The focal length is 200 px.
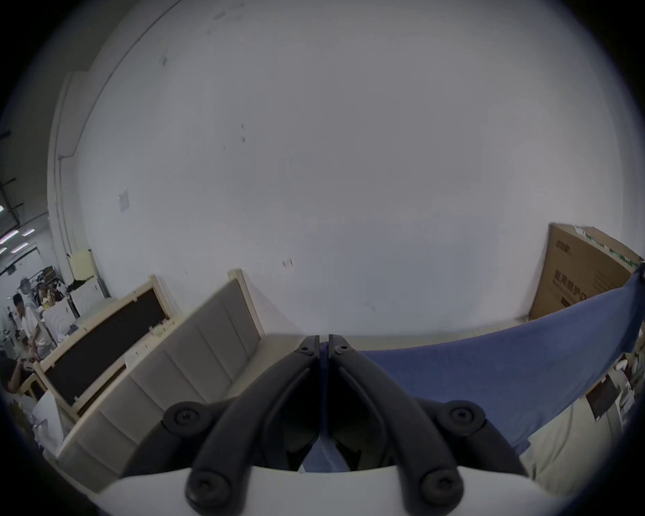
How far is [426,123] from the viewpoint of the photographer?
1.678 ft

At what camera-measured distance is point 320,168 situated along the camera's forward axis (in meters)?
0.66

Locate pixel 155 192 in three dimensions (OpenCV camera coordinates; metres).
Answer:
(-1.005, -0.395, 0.851)

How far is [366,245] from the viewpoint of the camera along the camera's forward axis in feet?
2.40

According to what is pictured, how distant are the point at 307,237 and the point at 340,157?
0.33 meters

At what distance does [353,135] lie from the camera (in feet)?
1.93

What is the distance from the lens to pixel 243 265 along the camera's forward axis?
0.88 metres

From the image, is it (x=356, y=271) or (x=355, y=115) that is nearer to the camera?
(x=355, y=115)

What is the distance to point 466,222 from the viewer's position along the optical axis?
0.61 meters

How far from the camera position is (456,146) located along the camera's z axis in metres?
0.51

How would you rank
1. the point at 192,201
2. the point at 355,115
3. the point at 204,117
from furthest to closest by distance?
the point at 192,201, the point at 204,117, the point at 355,115

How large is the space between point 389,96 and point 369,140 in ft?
0.62

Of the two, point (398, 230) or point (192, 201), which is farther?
point (192, 201)

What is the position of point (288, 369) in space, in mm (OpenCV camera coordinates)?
(-15, 48, 75)

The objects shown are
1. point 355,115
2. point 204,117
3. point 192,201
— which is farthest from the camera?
point 192,201

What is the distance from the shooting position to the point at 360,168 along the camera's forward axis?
63.0cm

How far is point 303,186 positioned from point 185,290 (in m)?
1.02

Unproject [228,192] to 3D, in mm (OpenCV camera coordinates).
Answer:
(-411, -287, 762)

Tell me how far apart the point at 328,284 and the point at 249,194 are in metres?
0.51

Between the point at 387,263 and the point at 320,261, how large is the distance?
27.0 cm

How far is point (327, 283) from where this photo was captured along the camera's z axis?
82.7 centimetres

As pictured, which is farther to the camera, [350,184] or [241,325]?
[241,325]

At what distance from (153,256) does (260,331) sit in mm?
939
